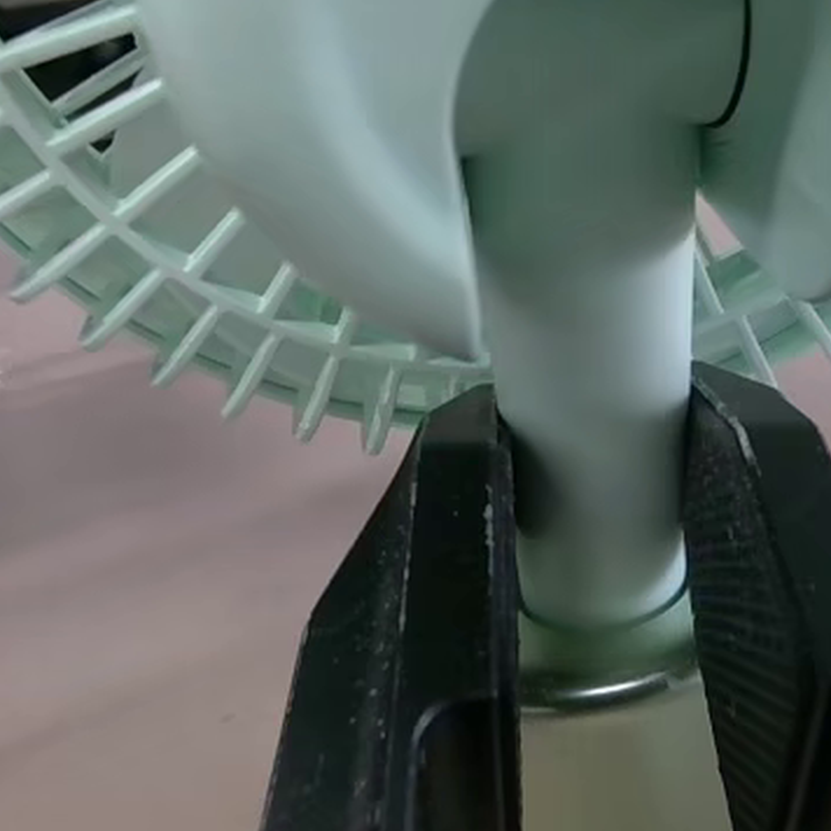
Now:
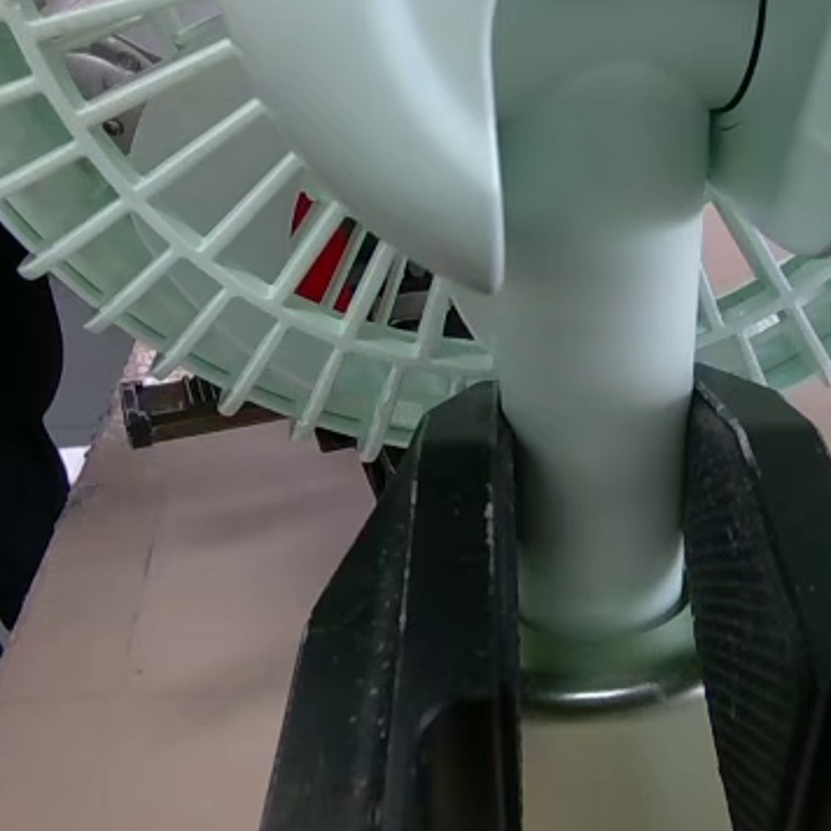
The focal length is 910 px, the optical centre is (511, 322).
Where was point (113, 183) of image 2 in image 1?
moved
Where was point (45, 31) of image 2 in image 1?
moved
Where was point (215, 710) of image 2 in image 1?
[24, 753]
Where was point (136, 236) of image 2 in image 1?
moved
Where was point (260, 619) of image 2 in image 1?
[68, 656]
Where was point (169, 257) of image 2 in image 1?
moved
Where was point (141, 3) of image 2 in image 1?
moved
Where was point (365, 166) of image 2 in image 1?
moved
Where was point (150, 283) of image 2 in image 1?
on the gripper
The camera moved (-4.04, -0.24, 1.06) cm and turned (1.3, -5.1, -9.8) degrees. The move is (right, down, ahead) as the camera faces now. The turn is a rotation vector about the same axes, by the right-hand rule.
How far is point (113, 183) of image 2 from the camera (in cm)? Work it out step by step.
Same point in image 1: it moved, so can't triangulate
Estimated depth ≈ 9.1 cm
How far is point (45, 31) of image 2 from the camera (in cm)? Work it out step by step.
Same point in image 1: it moved, so can't triangulate
Estimated depth ≈ 8.5 cm
